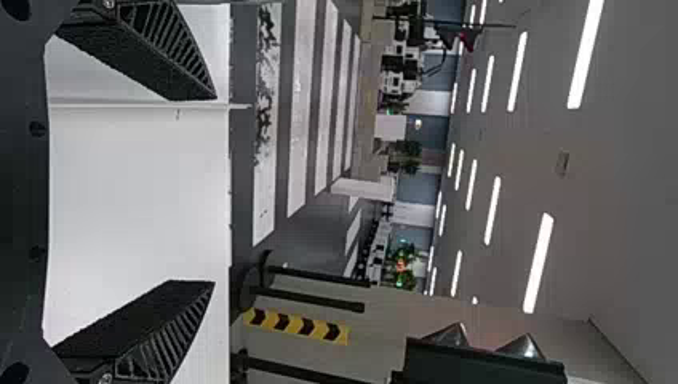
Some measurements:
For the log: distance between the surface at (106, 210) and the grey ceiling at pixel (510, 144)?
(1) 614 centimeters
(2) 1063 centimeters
1

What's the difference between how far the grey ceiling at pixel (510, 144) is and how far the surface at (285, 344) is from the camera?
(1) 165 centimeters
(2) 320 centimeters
2

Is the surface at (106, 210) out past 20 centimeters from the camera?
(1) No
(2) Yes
2

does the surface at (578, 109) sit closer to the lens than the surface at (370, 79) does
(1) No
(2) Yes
2

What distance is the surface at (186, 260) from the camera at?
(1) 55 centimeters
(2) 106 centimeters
1

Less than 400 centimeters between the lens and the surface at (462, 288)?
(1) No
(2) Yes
1

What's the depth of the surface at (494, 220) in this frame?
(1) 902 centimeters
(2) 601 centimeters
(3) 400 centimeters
2

